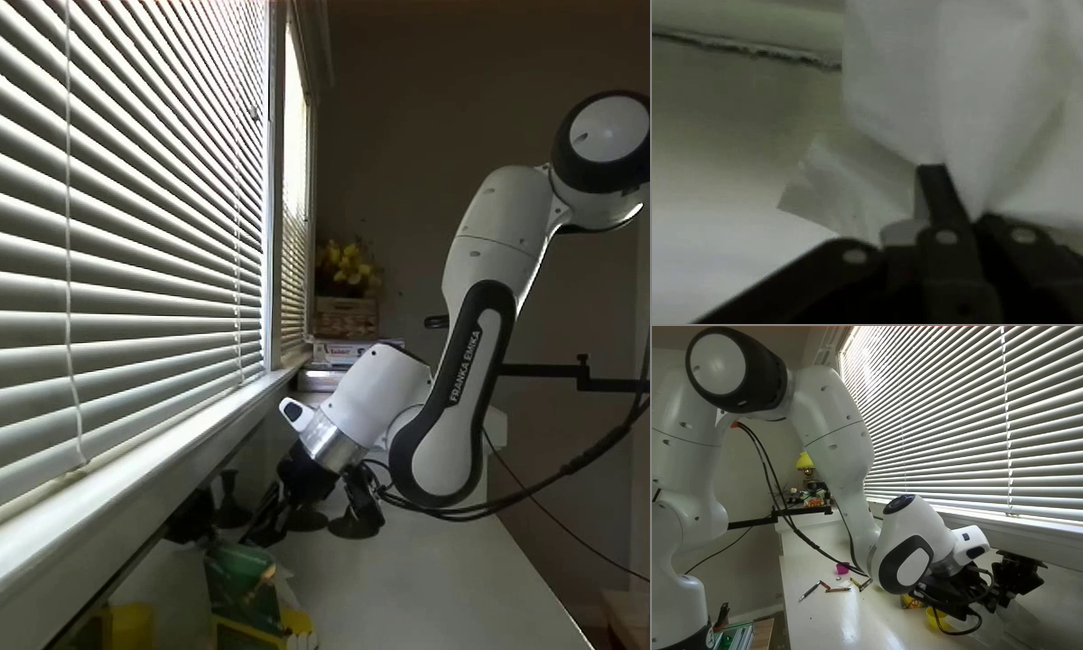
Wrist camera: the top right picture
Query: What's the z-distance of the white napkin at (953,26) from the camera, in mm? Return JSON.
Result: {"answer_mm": 146}
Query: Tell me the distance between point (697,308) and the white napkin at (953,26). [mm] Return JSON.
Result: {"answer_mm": 411}
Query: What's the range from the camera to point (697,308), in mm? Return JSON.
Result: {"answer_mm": 501}
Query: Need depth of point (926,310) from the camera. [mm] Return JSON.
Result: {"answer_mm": 100}
